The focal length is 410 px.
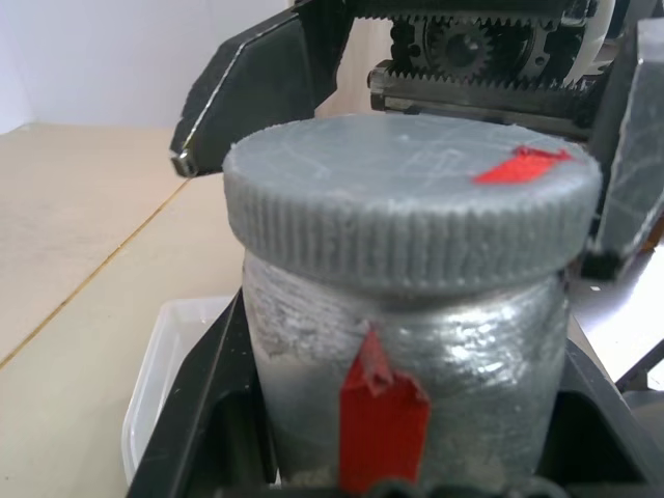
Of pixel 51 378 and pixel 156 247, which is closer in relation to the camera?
pixel 51 378

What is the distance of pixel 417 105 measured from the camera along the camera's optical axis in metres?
0.12

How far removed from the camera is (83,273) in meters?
0.33

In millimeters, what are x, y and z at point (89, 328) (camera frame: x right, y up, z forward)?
(-164, -53, 277)

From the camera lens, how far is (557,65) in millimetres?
99

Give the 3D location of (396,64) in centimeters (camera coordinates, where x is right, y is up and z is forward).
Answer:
(1.9, 5.3, 11.7)

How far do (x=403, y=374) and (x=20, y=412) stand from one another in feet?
0.82

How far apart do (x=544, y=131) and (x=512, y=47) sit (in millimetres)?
23

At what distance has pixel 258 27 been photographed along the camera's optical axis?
0.09 metres

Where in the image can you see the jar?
(415,362)

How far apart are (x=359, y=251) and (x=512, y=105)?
7.5 cm

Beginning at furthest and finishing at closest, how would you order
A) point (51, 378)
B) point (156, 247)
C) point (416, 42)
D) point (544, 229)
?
point (156, 247)
point (51, 378)
point (416, 42)
point (544, 229)

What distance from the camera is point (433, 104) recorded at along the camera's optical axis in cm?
11.4

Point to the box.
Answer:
(155, 380)

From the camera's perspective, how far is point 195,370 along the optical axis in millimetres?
64

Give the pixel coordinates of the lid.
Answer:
(413, 198)

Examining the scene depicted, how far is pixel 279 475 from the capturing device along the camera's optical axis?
66mm

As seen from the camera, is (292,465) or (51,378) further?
(51,378)

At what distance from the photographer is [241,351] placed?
0.07 metres
